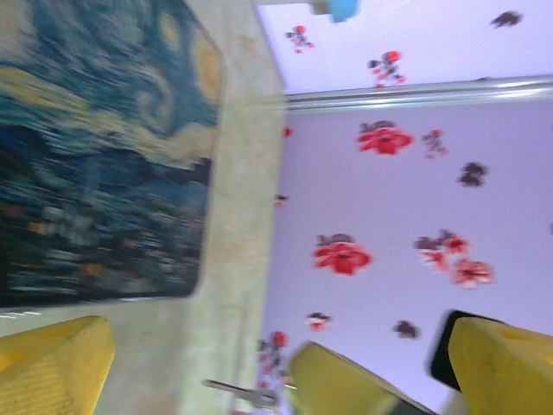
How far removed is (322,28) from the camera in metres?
0.621

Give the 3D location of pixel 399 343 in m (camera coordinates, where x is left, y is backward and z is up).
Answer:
(-0.229, -0.628, -0.254)

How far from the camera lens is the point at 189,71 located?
0.211 metres

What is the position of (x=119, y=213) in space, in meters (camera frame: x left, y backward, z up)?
(0.072, -0.156, -0.003)

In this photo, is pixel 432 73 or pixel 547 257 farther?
pixel 432 73

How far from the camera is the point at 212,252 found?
434 mm

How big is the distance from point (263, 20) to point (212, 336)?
53.7cm

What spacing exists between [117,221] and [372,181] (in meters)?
0.647

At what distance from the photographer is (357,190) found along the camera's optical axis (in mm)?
737

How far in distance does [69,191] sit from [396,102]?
0.756m

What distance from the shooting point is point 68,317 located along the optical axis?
23.0cm

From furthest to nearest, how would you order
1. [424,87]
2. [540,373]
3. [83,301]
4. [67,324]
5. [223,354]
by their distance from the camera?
[424,87] > [223,354] > [83,301] > [67,324] > [540,373]

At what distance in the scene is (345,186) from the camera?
0.746 m

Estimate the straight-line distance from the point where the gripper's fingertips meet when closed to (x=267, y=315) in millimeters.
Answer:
638

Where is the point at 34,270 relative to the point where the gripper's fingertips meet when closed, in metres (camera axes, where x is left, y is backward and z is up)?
(0.086, -0.022, 0.008)

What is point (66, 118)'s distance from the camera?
5.05 inches

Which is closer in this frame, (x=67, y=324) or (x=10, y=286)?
(x=67, y=324)

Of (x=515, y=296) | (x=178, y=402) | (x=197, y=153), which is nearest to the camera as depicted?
(x=197, y=153)

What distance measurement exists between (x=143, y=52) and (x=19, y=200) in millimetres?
97

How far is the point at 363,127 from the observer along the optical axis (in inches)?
30.59

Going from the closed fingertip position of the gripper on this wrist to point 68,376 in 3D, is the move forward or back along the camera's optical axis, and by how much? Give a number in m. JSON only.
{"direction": "back", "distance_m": 0.019}

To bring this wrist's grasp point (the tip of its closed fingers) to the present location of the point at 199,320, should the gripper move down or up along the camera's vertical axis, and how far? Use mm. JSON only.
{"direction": "down", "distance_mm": 105}

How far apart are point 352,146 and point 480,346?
2.363 feet

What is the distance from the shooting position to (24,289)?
114 millimetres

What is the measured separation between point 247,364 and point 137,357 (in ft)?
0.992

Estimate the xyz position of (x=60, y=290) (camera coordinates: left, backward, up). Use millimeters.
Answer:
(82, -127, -32)

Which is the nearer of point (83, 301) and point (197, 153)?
point (83, 301)
